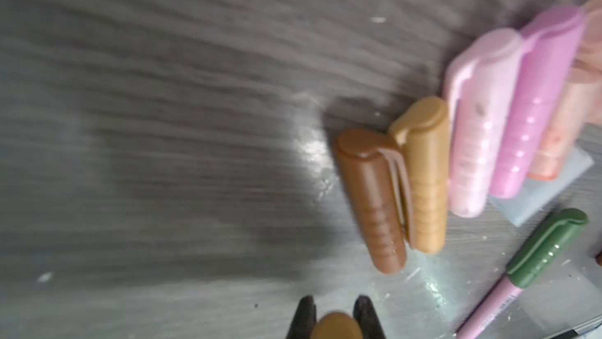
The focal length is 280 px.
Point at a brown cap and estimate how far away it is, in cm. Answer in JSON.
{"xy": [369, 157], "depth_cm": 6.5}
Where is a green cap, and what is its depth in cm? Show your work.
Location: (561, 227)
Opposite edges: (510, 280), (578, 209)
Span in the image = √((578 − 510)² + (280 − 209)²) = 98 px
Physical span ≈ 5.8 cm
Depth = focal length × physical span ÷ span in the image = 280 × 5.8 ÷ 98 = 16.6 cm
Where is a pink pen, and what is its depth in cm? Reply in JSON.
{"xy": [552, 32], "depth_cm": 6.8}
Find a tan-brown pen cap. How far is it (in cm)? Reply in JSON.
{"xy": [418, 130], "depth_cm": 6.9}
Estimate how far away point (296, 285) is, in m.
0.10
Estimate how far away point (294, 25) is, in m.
0.06
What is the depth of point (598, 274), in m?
0.32
